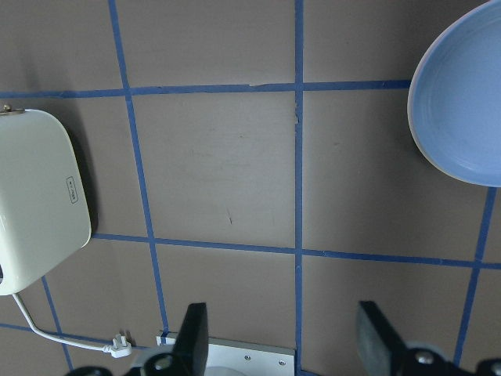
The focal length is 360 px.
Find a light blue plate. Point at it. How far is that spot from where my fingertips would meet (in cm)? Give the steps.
Where the fingertips would meet: at (280, 319), depth ≈ 16.0 cm
Light blue plate: at (455, 93), depth ≈ 41.2 cm
Ahead = object depth - fingertip depth = 41.2 - 16.0 = 25.2 cm
Right of the fingertips ≈ 21.8 cm
Down from the fingertips ≈ -16.6 cm
Straight-line distance = √(ahead² + right² + down²) = √(25.2² + 21.8² + (-16.6)²) = 37.2 cm
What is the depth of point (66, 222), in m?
0.534
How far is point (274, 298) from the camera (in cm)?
58.3
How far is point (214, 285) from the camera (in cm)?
60.2
